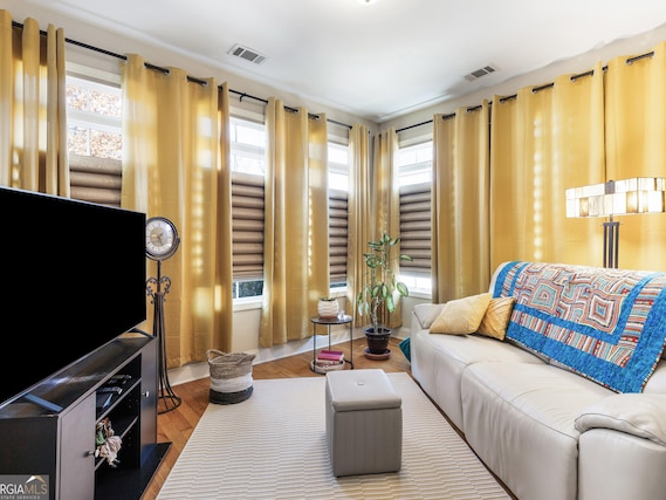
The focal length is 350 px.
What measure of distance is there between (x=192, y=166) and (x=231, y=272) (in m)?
0.97

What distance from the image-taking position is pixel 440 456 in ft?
6.27

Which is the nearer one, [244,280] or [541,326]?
[541,326]

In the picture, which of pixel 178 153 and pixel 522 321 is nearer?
pixel 522 321

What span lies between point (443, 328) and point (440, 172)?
1.89 meters

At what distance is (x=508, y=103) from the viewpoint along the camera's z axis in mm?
3291

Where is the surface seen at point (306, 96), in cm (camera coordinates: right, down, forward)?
(-29, -169, 384)

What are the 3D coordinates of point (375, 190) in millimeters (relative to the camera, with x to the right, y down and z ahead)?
(557, -782, 4526)

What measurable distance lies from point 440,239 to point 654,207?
6.32 feet

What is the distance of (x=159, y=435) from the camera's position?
7.30 feet

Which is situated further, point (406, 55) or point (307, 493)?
point (406, 55)

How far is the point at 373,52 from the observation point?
2.94 m

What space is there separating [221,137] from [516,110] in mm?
2753

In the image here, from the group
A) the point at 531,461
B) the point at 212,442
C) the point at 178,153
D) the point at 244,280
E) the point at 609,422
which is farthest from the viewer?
the point at 244,280

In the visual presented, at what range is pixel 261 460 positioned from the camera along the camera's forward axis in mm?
1918

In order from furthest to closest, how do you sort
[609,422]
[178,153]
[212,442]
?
[178,153] → [212,442] → [609,422]

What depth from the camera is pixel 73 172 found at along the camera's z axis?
255 cm

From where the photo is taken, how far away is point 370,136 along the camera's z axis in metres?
4.54

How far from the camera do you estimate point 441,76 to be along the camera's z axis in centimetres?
336

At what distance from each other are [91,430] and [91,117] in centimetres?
231

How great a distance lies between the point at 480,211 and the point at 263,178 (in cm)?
221

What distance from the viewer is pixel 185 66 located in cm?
309

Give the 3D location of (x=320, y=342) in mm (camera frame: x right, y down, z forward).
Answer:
(-144, 1070, 4031)
